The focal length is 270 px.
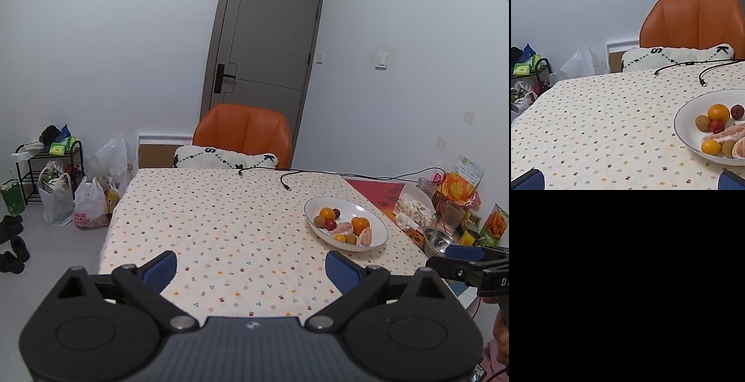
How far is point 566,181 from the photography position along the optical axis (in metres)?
0.407

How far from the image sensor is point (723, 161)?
346 millimetres

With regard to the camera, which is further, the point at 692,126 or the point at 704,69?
the point at 704,69

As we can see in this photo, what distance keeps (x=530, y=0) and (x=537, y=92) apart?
747 mm

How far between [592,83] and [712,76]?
0.332 metres

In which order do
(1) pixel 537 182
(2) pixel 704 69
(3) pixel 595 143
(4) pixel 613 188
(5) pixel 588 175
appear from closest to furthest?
(1) pixel 537 182 → (4) pixel 613 188 → (5) pixel 588 175 → (3) pixel 595 143 → (2) pixel 704 69

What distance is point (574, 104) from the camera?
0.667 m

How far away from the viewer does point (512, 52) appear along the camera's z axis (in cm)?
207.7

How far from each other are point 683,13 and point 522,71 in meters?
1.394

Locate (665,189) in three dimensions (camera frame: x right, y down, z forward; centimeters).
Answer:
(5.2, 13.0, 35.5)

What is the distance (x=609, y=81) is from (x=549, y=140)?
0.286 m

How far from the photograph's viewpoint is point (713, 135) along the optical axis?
0.414m

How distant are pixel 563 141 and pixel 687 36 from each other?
81.8 cm

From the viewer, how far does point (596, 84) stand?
758 millimetres

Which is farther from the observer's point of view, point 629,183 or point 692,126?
point 692,126

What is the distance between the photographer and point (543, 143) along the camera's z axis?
0.520 meters

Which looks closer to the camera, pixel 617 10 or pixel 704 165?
pixel 704 165

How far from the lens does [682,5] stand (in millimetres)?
1138

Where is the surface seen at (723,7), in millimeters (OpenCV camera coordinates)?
(385, -358, 1020)

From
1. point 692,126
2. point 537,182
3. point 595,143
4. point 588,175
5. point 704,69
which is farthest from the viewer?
point 704,69

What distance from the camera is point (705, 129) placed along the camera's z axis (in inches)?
17.58

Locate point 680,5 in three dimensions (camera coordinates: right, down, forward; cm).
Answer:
(23.2, -39.7, 114.0)

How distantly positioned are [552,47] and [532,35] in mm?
204
